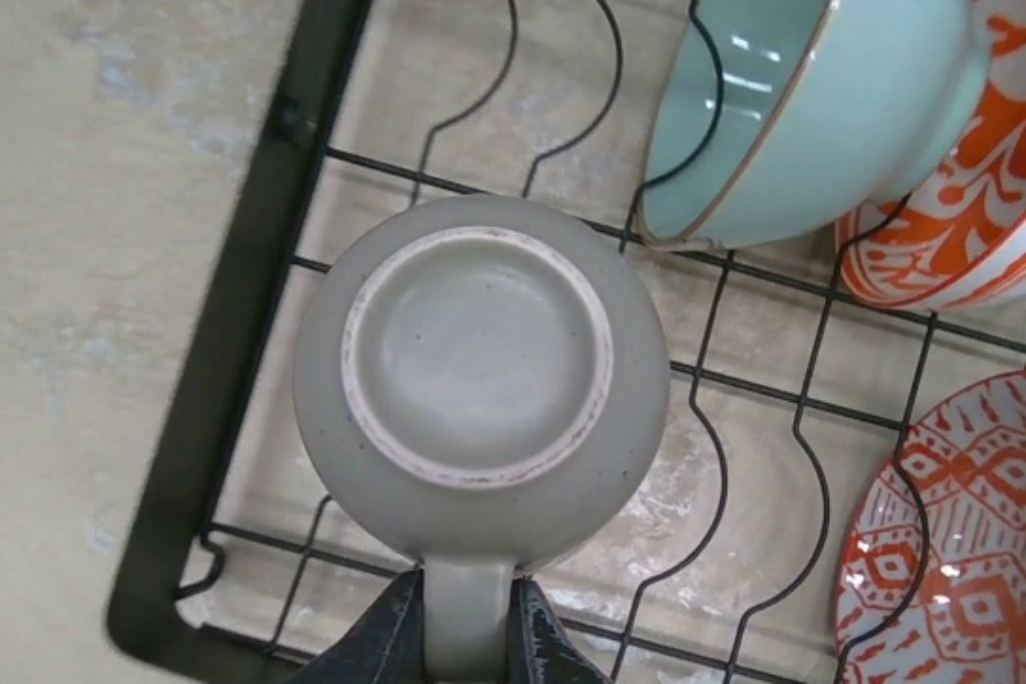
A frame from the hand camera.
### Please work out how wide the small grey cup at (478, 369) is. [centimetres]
Approximately 5.6 cm.

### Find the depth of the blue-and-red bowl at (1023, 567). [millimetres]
Depth: 257 mm.

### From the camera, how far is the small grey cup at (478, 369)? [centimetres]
Estimated at 11.7 cm.

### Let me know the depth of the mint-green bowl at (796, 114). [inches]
Roughly 7.1 in from the viewpoint.

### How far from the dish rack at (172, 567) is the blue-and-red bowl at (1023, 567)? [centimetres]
It's about 26.4 cm.

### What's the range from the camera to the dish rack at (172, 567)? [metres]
It's 0.242 m away.

